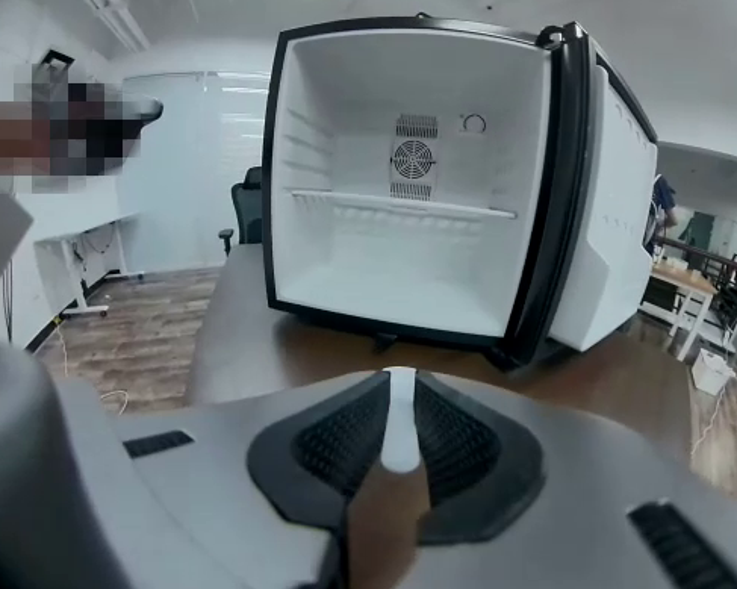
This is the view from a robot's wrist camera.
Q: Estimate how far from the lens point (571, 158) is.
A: 16 cm
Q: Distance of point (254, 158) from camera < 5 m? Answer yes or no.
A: Yes
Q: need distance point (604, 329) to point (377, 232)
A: 47 cm
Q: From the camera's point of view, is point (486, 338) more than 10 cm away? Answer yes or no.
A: Yes
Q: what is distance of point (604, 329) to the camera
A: 24 cm
